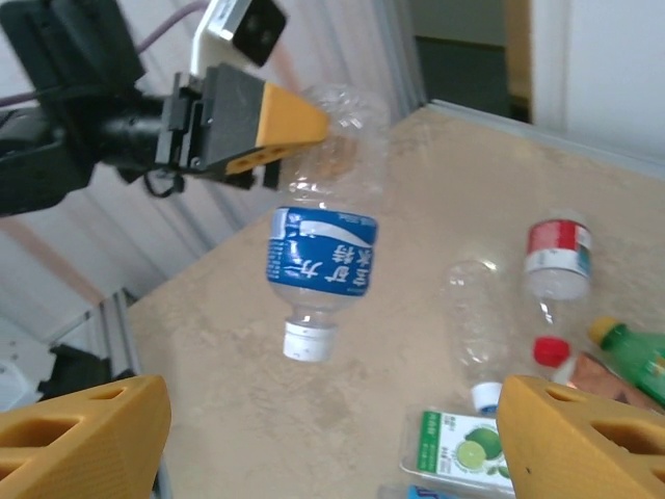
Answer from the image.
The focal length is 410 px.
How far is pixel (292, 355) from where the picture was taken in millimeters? 243 millimeters.
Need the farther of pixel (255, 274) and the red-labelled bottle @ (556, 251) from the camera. Pixel (255, 274).
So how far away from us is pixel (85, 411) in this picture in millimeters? 73 millimeters.
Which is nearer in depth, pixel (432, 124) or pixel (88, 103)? Pixel (88, 103).
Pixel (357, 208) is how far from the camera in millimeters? 237 millimeters.
